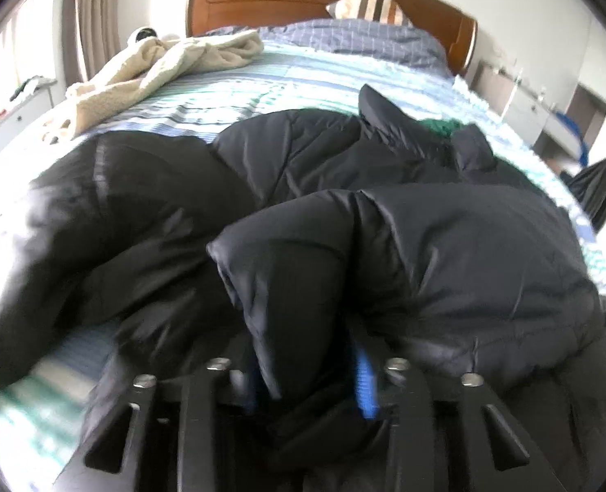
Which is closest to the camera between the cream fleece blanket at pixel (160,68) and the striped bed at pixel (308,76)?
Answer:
Closer: the cream fleece blanket
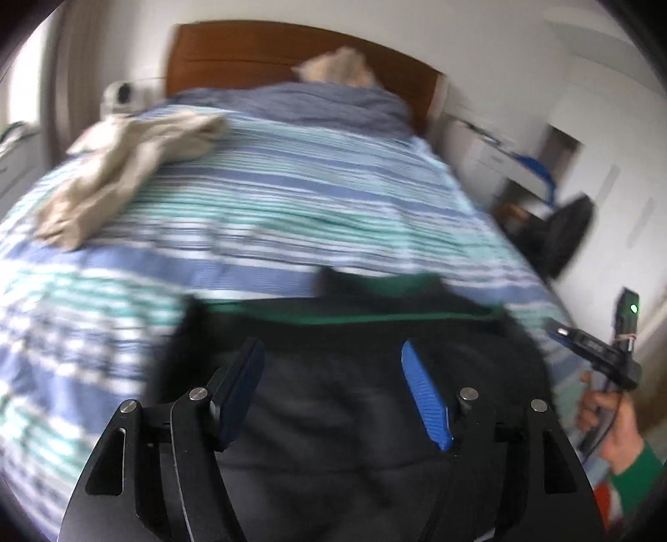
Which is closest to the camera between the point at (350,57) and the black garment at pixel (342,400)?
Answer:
Closer: the black garment at pixel (342,400)
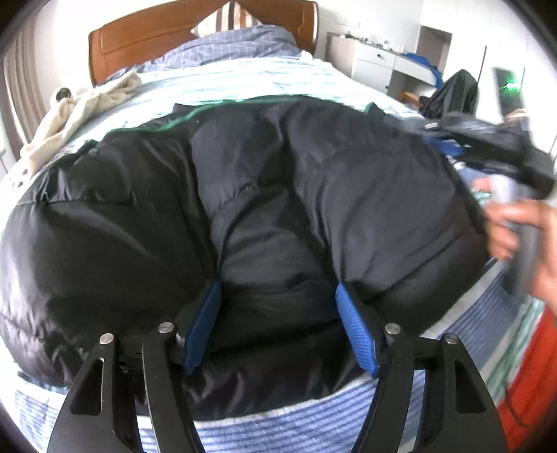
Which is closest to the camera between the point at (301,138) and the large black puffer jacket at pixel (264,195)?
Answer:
Closer: the large black puffer jacket at pixel (264,195)
